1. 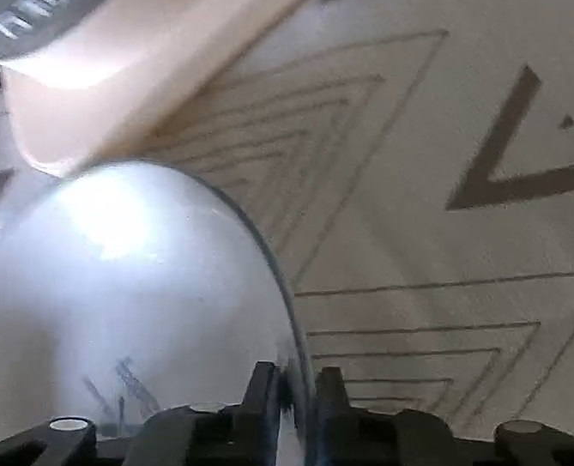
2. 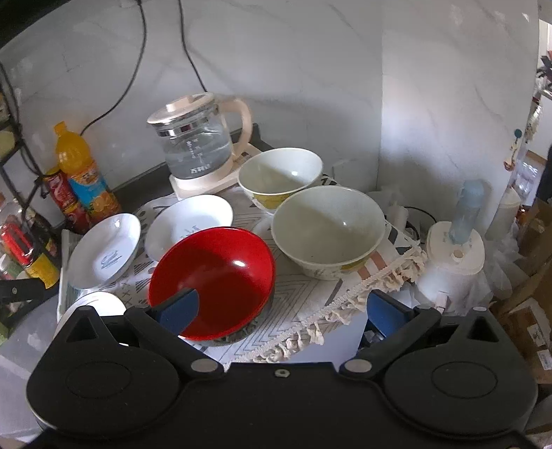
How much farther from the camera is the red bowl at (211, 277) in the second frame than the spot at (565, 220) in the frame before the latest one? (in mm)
225 mm.
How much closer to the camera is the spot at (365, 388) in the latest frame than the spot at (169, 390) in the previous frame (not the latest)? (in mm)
128 mm.
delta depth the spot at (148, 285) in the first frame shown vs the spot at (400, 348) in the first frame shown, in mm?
27 mm.
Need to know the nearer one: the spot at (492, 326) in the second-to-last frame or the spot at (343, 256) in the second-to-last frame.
The spot at (492, 326) in the second-to-last frame.
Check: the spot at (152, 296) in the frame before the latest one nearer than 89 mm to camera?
No.
